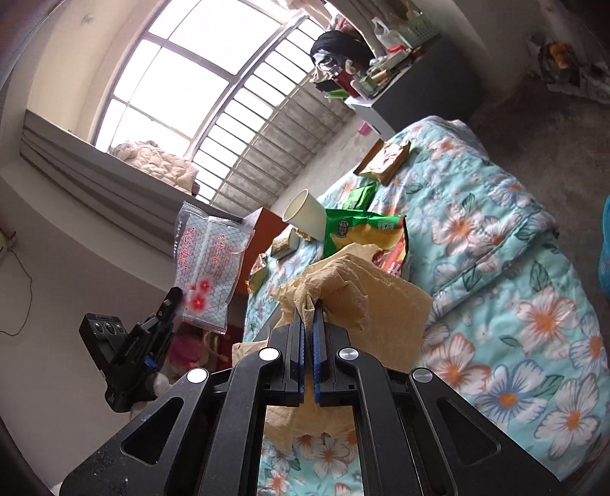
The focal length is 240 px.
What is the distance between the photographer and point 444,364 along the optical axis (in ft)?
0.564

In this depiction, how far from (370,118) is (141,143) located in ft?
6.483

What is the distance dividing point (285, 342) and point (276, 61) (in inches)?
89.11

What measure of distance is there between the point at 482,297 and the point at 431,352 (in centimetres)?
7.1

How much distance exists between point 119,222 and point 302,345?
5.264 ft

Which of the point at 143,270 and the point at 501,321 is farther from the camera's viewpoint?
the point at 143,270

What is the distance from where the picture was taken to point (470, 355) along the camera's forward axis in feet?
0.512

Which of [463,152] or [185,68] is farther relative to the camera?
[185,68]

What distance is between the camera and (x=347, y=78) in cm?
86.8

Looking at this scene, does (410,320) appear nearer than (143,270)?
Yes

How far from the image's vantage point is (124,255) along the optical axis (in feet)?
3.535

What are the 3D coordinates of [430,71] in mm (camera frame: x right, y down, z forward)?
(492, -749, 672)

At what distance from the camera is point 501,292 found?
156mm

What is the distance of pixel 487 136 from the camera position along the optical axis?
70.7 cm

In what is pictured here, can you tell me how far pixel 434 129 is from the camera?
0.307 m

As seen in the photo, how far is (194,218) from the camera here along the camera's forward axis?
240 mm

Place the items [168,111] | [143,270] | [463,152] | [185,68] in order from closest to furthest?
[463,152]
[143,270]
[185,68]
[168,111]

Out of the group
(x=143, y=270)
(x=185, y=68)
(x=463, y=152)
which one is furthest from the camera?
(x=185, y=68)

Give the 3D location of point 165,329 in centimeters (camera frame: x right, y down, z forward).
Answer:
(-17.5, 9.3, 22.7)

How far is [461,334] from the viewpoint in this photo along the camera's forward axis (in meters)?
0.172

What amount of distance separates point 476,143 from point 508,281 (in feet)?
1.253

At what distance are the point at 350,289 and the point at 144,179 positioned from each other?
1.399m

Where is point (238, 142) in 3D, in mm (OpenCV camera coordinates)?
(-713, -1043, 2015)
